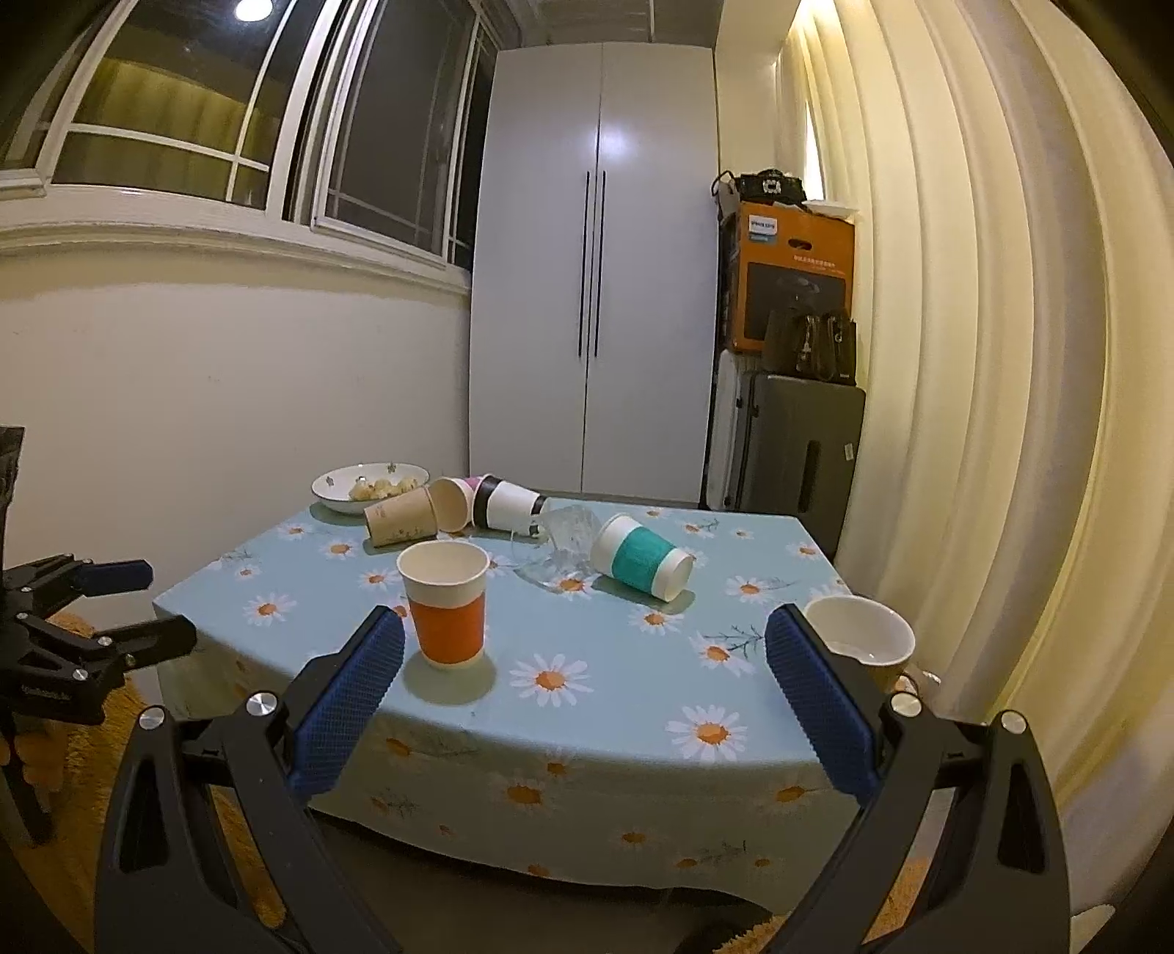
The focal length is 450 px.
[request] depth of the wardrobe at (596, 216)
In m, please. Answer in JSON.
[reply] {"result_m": 1.577}
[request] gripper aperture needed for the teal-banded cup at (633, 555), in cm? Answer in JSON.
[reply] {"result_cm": 6.0}
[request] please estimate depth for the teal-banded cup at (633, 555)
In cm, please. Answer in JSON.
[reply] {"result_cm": 45.4}
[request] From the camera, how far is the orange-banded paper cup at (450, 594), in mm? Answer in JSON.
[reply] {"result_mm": 306}
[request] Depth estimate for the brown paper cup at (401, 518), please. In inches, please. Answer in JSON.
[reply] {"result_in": 21.0}
